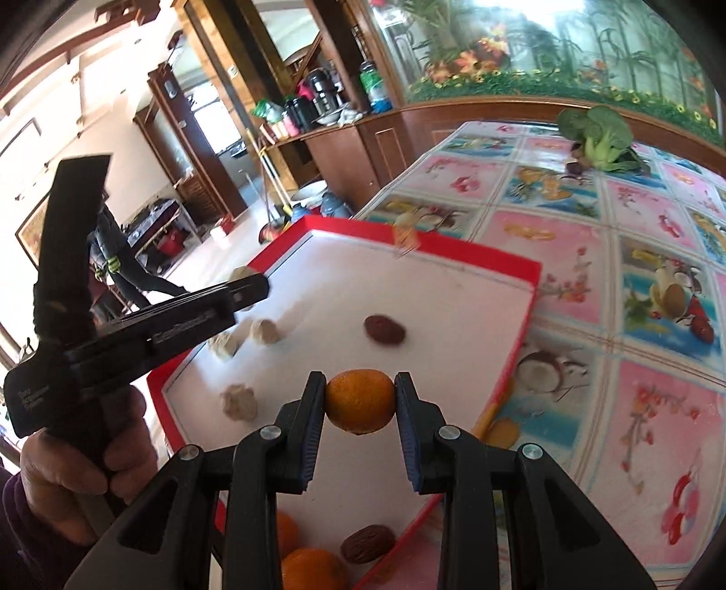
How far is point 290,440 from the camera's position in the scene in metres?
0.076

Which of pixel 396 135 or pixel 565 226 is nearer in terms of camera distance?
pixel 565 226

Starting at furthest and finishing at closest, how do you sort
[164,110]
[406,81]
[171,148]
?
[171,148] → [164,110] → [406,81]

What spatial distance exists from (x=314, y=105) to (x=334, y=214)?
0.687 m

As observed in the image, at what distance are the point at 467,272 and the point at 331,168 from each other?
1.506 meters

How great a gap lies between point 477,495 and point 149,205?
15.087ft

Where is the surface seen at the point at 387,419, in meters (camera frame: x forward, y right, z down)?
(0.104, 0.011, 0.044)

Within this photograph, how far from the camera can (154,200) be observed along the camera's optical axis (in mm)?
3333

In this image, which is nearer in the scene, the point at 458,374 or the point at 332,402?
the point at 332,402

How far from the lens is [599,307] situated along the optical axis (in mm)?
148

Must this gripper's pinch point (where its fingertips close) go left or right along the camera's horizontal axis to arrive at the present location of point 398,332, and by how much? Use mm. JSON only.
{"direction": "right", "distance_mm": 24}

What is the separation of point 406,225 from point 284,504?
10.76 inches

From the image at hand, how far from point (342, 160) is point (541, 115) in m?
1.036

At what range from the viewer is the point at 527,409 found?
13.0 centimetres

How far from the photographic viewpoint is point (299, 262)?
11.30 inches

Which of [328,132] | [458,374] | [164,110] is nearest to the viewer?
[458,374]

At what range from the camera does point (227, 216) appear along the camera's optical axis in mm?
2901

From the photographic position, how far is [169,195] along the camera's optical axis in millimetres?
3478

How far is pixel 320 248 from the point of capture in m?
0.291

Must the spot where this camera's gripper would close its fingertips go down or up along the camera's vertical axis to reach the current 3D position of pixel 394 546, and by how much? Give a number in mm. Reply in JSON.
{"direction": "down", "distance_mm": 76}

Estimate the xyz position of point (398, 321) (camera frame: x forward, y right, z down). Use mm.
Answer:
(199, 28, 10)

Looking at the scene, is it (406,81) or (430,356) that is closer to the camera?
(430,356)

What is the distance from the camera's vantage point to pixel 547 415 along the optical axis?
122mm

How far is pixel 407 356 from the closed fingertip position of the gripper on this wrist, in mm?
56

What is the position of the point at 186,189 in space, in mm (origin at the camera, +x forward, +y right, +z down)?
(3216, -2508, -1690)

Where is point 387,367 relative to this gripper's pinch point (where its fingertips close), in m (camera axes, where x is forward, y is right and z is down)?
(0.046, 0.017, 0.002)

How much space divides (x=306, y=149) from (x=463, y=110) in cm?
125.5
